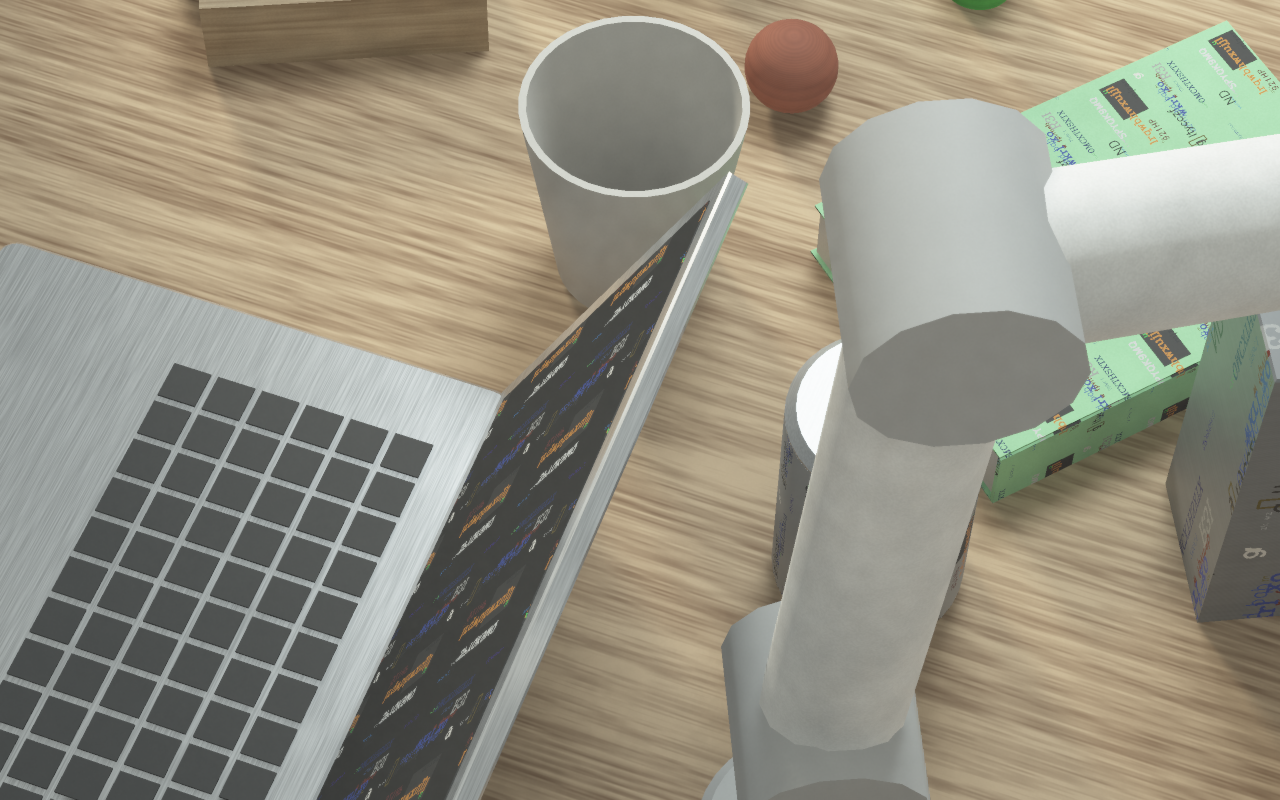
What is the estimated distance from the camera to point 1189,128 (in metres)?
1.286

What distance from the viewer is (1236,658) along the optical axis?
46.69 inches

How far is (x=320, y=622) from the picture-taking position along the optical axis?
117.6cm

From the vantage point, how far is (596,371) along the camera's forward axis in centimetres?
108.6

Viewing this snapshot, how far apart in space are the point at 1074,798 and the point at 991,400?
37.3cm

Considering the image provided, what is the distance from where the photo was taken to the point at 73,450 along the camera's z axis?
1.218 meters

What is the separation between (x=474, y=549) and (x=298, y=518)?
0.381ft

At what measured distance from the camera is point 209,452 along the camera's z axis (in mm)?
1217

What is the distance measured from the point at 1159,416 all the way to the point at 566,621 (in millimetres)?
252

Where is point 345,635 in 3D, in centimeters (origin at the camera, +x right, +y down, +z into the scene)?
(-11.1, 8.9, 117.4)

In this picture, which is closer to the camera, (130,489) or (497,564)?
(497,564)

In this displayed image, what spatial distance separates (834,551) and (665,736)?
0.270 metres

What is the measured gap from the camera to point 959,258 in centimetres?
79.1

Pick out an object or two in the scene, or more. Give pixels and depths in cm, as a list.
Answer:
- cup [627, 137]: 127.4 cm

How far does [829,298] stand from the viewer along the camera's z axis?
1277 mm

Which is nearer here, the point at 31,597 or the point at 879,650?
the point at 879,650

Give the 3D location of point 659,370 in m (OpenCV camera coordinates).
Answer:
(0.006, -0.010, 1.024)

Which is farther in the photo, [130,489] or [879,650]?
[130,489]
